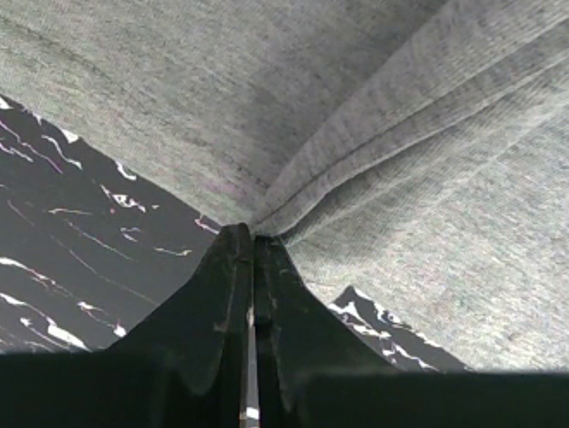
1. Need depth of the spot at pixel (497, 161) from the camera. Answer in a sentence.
The spot at pixel (497, 161) sits 13.0 centimeters from the camera.
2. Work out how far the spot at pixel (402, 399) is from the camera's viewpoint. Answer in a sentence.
From the lens, the spot at pixel (402, 399) is about 3.4 centimeters away.
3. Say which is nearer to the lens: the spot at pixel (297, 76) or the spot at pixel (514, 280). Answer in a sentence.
Between the spot at pixel (297, 76) and the spot at pixel (514, 280), the one that comes first in depth is the spot at pixel (297, 76).
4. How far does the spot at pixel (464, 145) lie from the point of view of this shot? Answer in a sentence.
The camera sees the spot at pixel (464, 145) at a depth of 12.4 centimeters.
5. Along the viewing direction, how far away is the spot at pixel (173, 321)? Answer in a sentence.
The image puts the spot at pixel (173, 321) at a depth of 9.1 centimeters.
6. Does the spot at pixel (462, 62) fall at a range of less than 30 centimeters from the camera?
yes
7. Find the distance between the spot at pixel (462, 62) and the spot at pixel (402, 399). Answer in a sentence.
The spot at pixel (462, 62) and the spot at pixel (402, 399) sit about 8.8 centimeters from each other.
